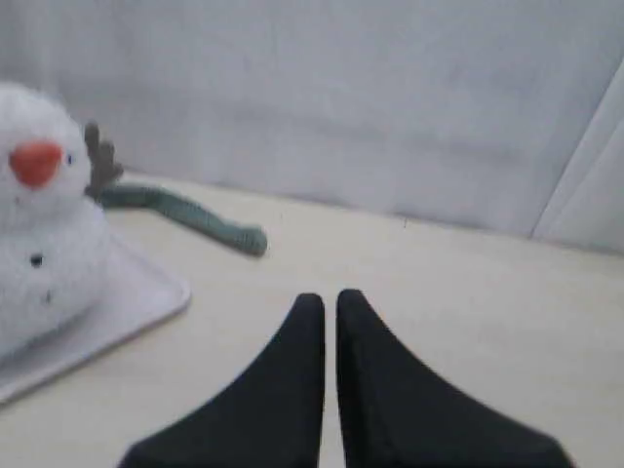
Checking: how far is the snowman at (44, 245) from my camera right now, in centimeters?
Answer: 33.1 centimeters, roughly.
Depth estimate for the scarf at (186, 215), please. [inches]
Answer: Estimated at 23.9 inches.
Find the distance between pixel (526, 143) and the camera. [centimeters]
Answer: I'd say 69.0 centimeters.
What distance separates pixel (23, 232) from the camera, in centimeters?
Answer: Looks like 31.9 centimeters.
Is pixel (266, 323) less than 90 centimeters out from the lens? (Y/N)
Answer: Y.
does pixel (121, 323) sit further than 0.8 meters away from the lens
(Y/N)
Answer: N.
